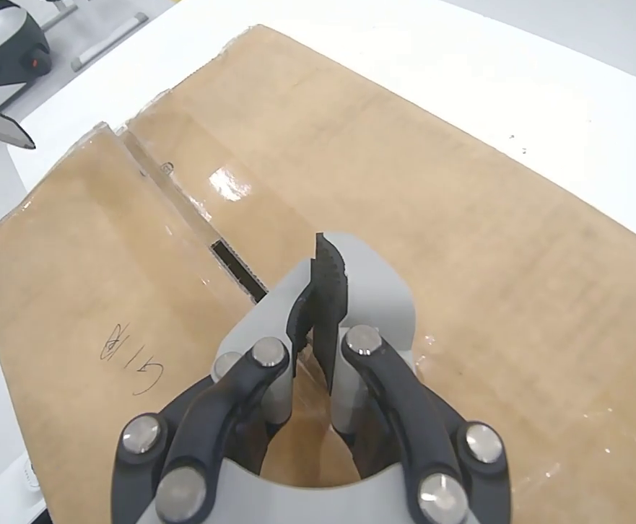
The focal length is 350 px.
Q: In terms of distance to the camera, which is greater: the point at (343,367) or the point at (462,175)?
A: the point at (462,175)
Q: I'd like to know the distance between the point at (45,361) and the point at (452,465). In cm, please. Round it.
A: approximately 18 centimeters
Q: How far does the camera sit from the point at (528,283) (cm)? Round it.
A: approximately 13 centimeters
